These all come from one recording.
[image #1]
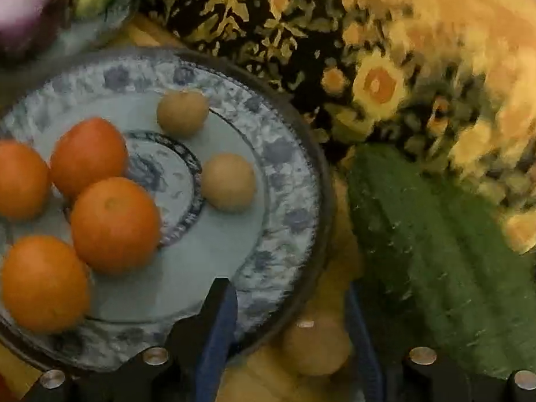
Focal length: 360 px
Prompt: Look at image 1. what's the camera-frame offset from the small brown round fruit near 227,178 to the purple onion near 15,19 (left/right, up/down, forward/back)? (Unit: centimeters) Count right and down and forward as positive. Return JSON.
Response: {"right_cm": -12.0, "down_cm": -8.6, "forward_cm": -1.6}

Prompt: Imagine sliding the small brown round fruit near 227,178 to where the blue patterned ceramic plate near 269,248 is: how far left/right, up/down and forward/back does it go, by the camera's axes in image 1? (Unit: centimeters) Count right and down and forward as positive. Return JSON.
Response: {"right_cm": 1.6, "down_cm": 2.9, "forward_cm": 0.5}

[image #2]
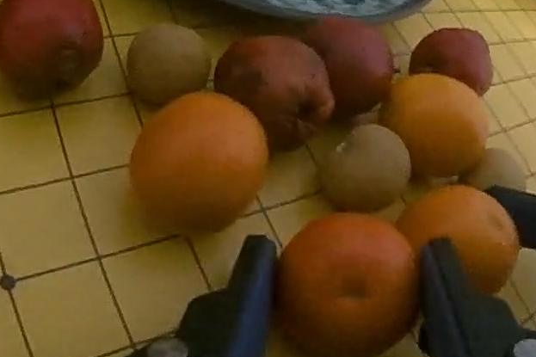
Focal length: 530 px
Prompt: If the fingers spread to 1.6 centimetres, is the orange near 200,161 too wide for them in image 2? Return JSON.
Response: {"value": true}

